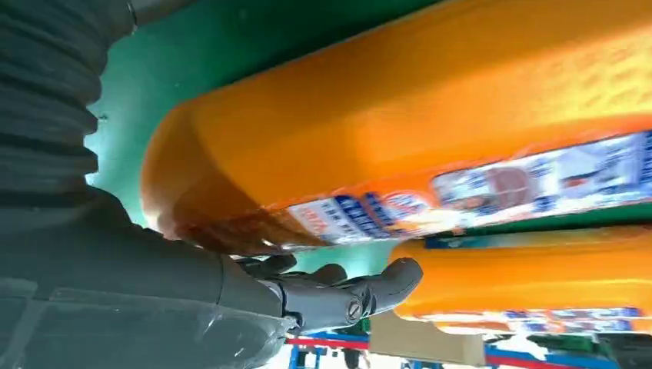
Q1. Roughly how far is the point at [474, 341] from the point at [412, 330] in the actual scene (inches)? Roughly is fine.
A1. Just about 5 inches.

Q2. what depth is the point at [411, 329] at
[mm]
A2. Its depth is about 766 millimetres.

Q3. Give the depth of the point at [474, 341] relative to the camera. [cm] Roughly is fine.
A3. Roughly 72 centimetres from the viewpoint.

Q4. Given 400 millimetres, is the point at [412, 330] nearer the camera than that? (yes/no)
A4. No

